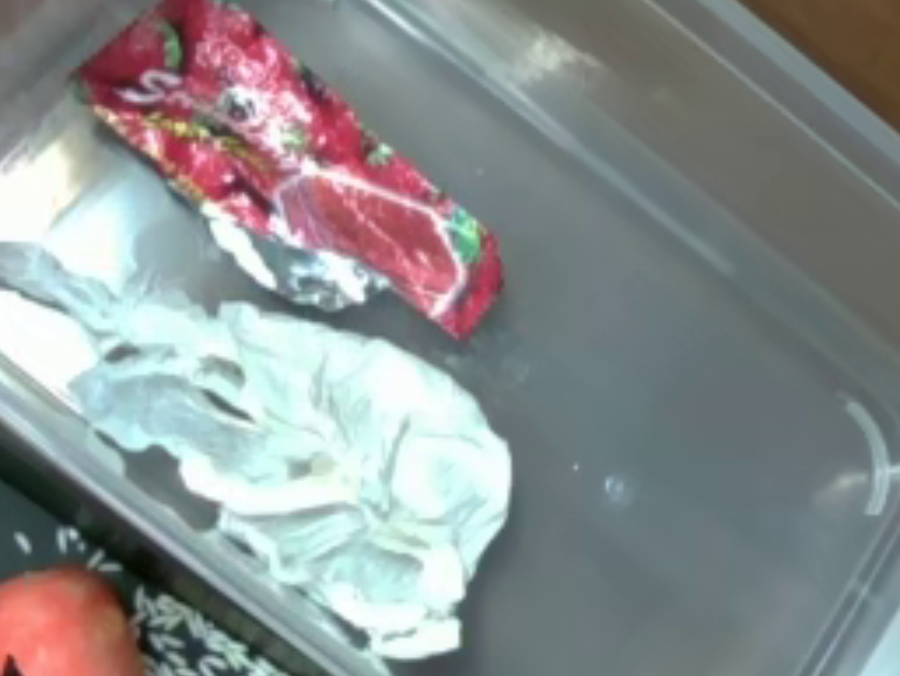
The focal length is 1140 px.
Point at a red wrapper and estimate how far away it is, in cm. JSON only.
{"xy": [201, 85], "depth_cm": 34.5}
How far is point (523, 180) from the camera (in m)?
0.375
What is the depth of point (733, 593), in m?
0.363
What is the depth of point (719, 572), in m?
0.363
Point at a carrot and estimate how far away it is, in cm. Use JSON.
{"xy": [50, 625], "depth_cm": 28.3}
